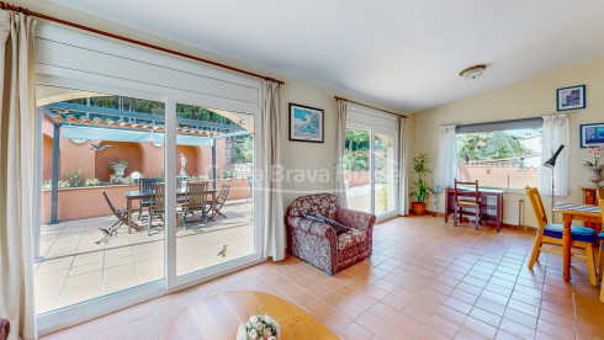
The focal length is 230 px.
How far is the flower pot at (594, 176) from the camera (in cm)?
366.9
